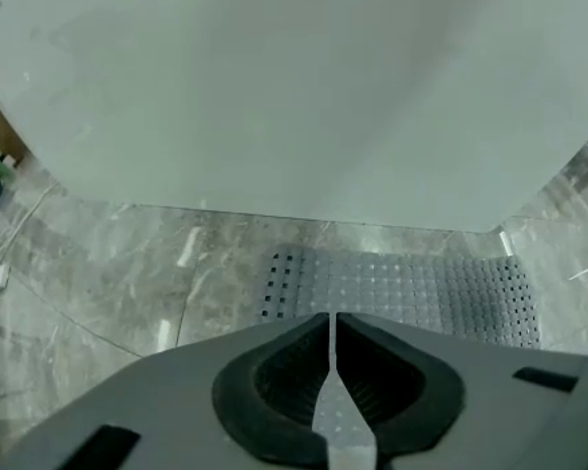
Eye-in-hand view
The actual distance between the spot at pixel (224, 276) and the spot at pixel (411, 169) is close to 39.4 centimeters.
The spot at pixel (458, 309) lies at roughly 32.0 centimeters from the camera.
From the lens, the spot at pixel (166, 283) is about 40.3 centimeters away.
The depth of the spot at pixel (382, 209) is 37.7 centimeters.
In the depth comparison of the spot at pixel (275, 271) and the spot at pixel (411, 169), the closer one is the spot at pixel (411, 169).
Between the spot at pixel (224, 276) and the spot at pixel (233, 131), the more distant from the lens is the spot at pixel (224, 276).
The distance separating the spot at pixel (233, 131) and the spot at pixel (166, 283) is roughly 33.5 centimeters.
